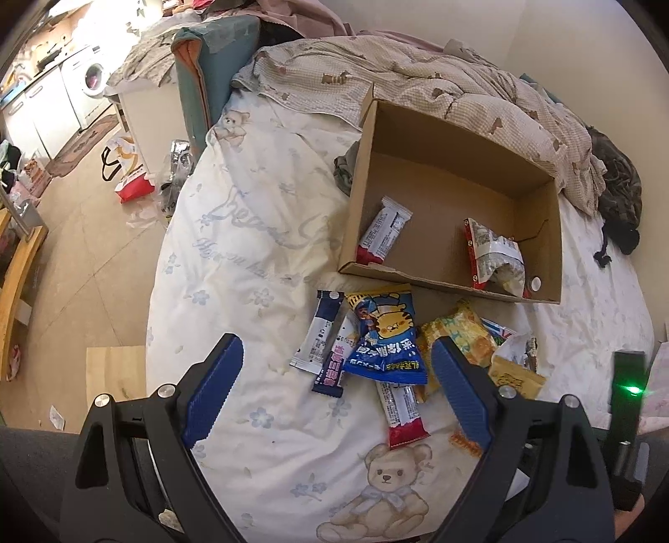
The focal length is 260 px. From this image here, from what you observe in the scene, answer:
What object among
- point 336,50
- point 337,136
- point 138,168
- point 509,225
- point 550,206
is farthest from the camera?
point 138,168

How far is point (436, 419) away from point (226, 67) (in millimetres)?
717

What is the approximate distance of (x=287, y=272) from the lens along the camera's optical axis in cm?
28.6

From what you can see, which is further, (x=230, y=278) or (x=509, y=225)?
(x=509, y=225)

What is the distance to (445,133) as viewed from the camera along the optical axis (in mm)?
255

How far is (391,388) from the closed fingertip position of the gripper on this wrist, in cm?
13.7

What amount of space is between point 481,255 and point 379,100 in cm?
21.6

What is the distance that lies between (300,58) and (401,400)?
0.760 m

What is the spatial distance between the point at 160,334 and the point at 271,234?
18.0 cm

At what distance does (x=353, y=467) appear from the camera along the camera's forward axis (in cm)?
18.8

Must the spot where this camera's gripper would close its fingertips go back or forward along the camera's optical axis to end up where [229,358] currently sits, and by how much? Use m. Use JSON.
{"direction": "back", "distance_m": 0.038}

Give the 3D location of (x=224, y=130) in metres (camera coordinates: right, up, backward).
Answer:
(-0.219, 0.268, -0.418)

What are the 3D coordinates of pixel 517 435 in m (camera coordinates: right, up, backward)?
(0.050, -0.046, -0.046)

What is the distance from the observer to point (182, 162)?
0.666m

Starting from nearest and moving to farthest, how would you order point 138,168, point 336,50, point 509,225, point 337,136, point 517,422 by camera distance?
1. point 517,422
2. point 509,225
3. point 337,136
4. point 336,50
5. point 138,168

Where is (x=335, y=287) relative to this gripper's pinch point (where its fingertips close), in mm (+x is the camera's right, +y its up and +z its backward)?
(0, 13, -154)

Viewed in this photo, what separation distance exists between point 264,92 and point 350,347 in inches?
21.72

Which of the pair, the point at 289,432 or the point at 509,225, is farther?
the point at 509,225

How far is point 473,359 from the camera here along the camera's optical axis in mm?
218

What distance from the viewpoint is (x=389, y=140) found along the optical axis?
29.6cm

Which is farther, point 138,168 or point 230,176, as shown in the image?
point 138,168

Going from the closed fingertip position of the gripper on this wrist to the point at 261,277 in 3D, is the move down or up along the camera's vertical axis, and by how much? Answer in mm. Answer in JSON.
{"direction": "up", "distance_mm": 25}

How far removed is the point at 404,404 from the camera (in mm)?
220

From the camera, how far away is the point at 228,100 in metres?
0.477

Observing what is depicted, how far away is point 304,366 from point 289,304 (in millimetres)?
67

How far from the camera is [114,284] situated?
26.89 inches

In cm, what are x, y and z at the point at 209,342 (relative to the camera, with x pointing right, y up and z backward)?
(-12.9, -7.6, -23.2)
